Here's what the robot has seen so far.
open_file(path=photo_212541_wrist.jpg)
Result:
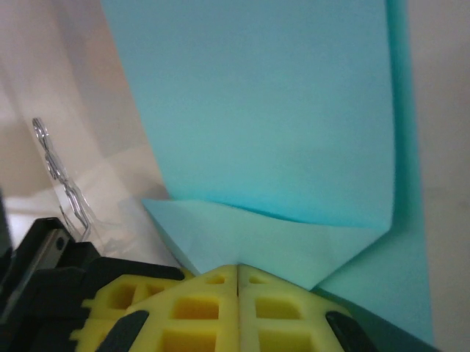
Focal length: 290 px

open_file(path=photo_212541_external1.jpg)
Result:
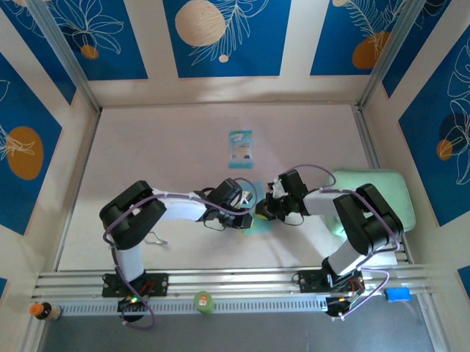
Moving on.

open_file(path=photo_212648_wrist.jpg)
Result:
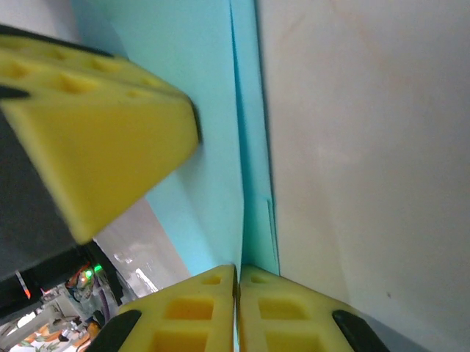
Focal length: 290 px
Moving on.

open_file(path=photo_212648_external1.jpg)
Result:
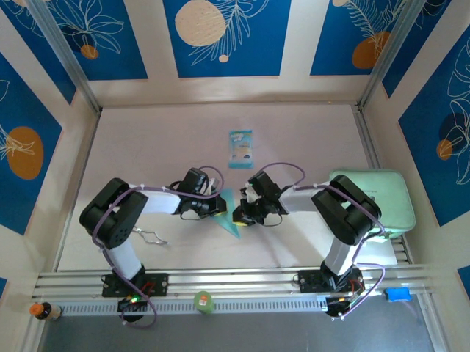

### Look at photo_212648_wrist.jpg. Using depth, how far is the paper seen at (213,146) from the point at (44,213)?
Approximately 4.3 centimetres

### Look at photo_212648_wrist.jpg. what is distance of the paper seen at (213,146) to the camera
Approximately 7.8 centimetres

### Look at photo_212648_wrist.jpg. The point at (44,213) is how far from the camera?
Approximately 6.3 centimetres

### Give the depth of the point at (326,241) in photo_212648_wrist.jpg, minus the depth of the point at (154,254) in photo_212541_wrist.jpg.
-13.0 centimetres

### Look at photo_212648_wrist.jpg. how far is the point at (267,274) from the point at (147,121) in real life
Approximately 5.3 centimetres

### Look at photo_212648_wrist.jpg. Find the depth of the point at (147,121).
Approximately 6.8 centimetres

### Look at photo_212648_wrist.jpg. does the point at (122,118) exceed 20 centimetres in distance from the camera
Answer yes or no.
No

